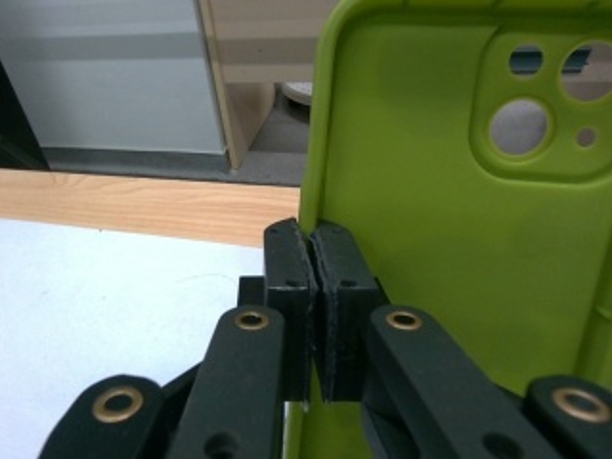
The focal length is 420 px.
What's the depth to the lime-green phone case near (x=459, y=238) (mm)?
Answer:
~109 mm
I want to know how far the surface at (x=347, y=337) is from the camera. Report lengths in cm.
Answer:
~7.5 cm
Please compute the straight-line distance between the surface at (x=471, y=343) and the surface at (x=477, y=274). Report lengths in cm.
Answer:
~2.0 cm
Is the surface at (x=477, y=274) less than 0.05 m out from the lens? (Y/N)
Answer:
N
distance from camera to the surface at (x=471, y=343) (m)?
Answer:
~0.116 m
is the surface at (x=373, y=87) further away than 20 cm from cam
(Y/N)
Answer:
N
